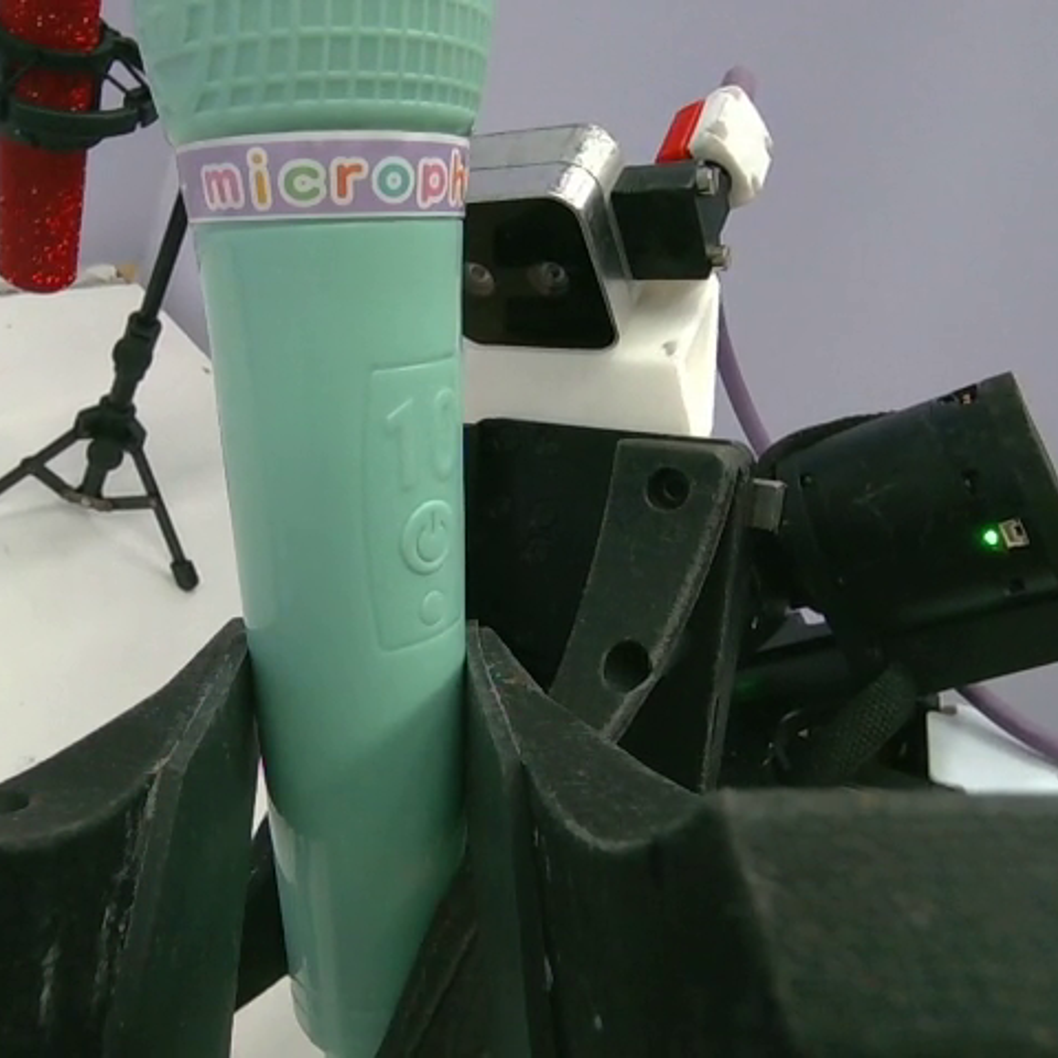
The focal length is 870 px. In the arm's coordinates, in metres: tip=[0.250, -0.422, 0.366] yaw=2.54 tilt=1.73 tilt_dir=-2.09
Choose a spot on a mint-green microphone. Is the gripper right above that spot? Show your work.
Mint-green microphone: pixel (318, 115)
Where the gripper would land: below the image
Error right in the image: about -0.042 m
Error up in the image: about 0.000 m
Image right, in the arm's axes = (cos(yaw), sin(yaw)) = (cos(2.54), sin(2.54)) = (-0.824, 0.566)
Image up, in the arm's axes = (-sin(yaw), cos(yaw)) = (-0.566, -0.824)
Move = error right * image right + error up * image up = -0.042 * (-0.824, 0.566) + 0.000 * (-0.566, -0.824) = (0.035, -0.024) m
Target = tip + move = (0.250, -0.422) + (0.035, -0.024) = (0.285, -0.446) m
Length of the move = sqrt(0.035^2 + (-0.024)^2) = 0.042 m
Lined up (within 0.02 m)? 0.042 >= 0.02, so no
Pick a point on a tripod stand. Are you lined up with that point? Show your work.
Tripod stand: pixel (113, 430)
Where the gripper would land: below the image
Error right in the image: about -0.069 m
Error up in the image: about 0.350 m
Image right, in the arm's axes = (cos(yaw), sin(yaw)) = (cos(2.54), sin(2.54)) = (-0.824, 0.566)
Image up, in the arm's axes = (-sin(yaw), cos(yaw)) = (-0.566, -0.824)
Move = error right * image right + error up * image up = -0.069 * (-0.824, 0.566) + 0.350 * (-0.566, -0.824) = (-0.141, -0.327) m
Target = tip + move = (0.250, -0.422) + (-0.141, -0.327) = (0.109, -0.749) m
Length of the move = sqrt((-0.141)^2 + (-0.327)^2) = 0.356 m
Lined up (within 0.02 m)? 0.356 >= 0.02, so no
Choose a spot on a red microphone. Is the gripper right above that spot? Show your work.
Red microphone: pixel (38, 192)
Where the gripper would land: below the image
Error right in the image: about -0.132 m
Error up in the image: about 0.299 m
Image right, in the arm's axes = (cos(yaw), sin(yaw)) = (cos(2.54), sin(2.54)) = (-0.824, 0.566)
Image up, in the arm's axes = (-sin(yaw), cos(yaw)) = (-0.566, -0.824)
Move = error right * image right + error up * image up = -0.132 * (-0.824, 0.566) + 0.299 * (-0.566, -0.824) = (-0.060, -0.321) m
Target = tip + move = (0.250, -0.422) + (-0.060, -0.321) = (0.190, -0.743) m
Length of the move = sqrt((-0.060)^2 + (-0.321)^2) = 0.327 m
Lined up (within 0.02 m)? 0.327 >= 0.02, so no
